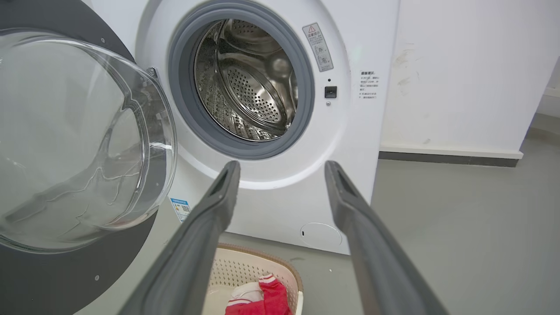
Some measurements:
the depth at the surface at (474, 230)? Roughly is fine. 67 cm
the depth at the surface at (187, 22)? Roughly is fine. 43 cm
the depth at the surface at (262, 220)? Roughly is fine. 64 cm
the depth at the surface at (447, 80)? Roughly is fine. 82 cm
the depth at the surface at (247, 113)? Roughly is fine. 89 cm
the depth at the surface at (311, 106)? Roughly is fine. 44 cm
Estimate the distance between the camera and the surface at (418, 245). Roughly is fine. 65 cm
